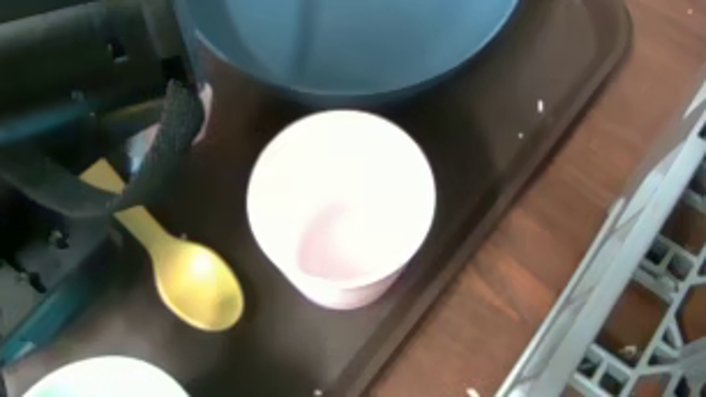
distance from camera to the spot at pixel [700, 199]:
15 in.
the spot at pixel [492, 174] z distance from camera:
16 in.
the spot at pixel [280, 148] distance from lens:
12 in.
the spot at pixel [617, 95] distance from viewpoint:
17 in.
